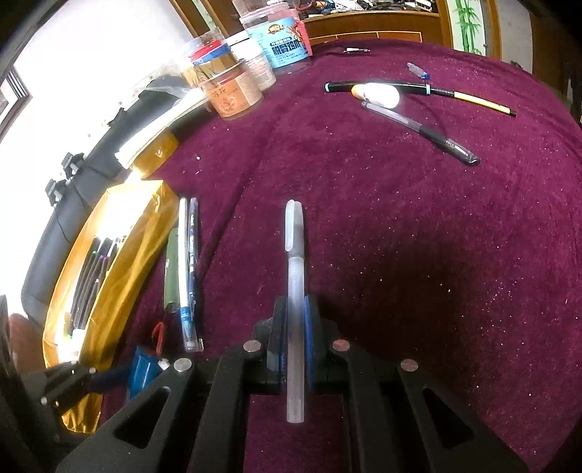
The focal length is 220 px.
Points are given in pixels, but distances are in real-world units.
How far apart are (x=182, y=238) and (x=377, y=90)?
0.806 ft

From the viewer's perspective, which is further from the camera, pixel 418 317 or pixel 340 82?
pixel 340 82

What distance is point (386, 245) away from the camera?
130mm

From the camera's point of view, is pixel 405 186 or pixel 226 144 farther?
pixel 226 144

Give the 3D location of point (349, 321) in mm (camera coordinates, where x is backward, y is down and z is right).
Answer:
(-116, 42, 31)

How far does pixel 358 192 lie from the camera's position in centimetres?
15.6

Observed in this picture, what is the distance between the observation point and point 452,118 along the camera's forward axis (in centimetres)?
16.3

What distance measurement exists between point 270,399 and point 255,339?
55mm

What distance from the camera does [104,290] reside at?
144 millimetres

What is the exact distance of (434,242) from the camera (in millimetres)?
119

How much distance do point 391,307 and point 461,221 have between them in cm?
7.7

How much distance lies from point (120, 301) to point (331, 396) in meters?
0.194

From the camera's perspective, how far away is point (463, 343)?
85 mm

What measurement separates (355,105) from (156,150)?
32.1cm

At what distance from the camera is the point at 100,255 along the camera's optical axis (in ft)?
0.763

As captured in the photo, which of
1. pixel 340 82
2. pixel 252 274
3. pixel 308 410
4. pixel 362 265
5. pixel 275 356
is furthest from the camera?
pixel 340 82

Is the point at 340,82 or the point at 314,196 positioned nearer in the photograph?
the point at 314,196

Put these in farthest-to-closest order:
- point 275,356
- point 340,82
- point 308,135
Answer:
1. point 340,82
2. point 308,135
3. point 275,356

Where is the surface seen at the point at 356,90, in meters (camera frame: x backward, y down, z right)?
(-0.212, -0.185, 0.076)

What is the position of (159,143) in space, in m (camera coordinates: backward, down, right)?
(-0.306, -0.177, -0.229)

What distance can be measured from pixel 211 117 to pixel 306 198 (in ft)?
1.055

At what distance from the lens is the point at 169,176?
286 millimetres

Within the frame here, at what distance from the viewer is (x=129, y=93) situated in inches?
35.27
